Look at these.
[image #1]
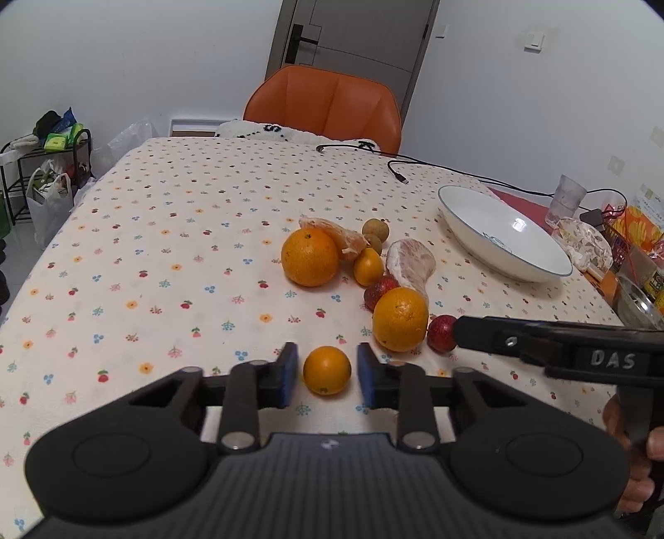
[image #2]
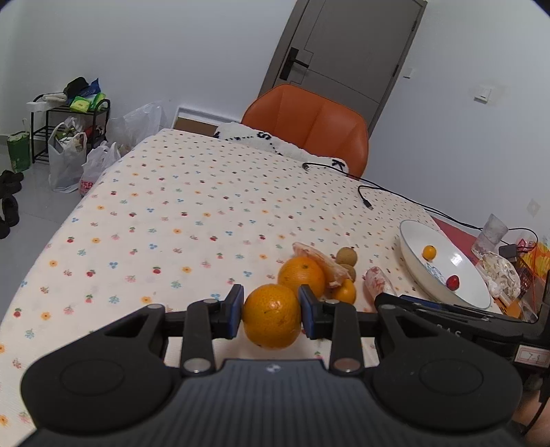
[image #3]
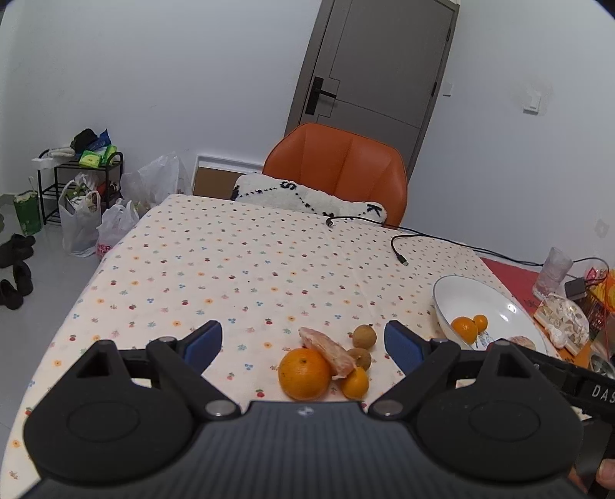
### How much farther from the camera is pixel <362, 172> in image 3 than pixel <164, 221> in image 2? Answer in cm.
66.3 centimetres

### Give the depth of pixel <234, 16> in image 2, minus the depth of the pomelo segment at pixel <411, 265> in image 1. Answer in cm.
90.9 centimetres

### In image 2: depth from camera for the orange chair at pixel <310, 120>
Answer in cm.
89.4 centimetres

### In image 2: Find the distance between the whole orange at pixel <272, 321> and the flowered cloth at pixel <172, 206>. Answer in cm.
19.3 centimetres

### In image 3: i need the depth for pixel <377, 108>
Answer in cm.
153.3 centimetres

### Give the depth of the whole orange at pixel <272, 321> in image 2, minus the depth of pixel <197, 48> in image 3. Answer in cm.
-109.3 centimetres

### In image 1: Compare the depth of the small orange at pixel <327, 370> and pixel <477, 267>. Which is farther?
Pixel <477, 267>

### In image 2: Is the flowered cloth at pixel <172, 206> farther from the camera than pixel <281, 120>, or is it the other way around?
Pixel <281, 120>

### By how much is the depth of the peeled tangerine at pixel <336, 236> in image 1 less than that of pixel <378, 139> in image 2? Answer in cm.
142.3 centimetres

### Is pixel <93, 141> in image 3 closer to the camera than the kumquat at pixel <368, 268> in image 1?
No

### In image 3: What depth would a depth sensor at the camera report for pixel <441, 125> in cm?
147.5 centimetres

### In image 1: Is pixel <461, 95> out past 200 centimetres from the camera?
No

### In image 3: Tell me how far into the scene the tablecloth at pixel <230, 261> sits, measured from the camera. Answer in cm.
35.7 centimetres

